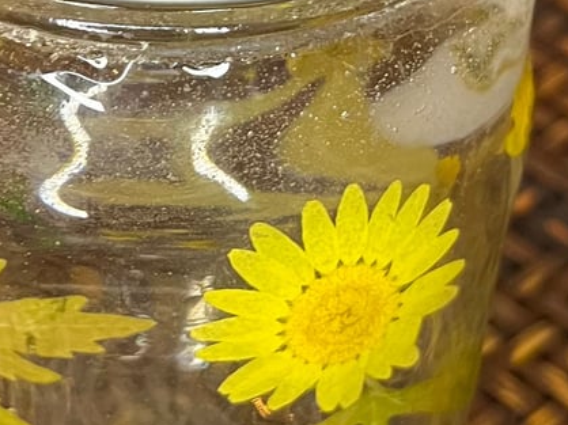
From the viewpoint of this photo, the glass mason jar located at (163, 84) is 28 cm away.
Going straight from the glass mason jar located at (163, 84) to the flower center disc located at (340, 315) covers 4 cm.
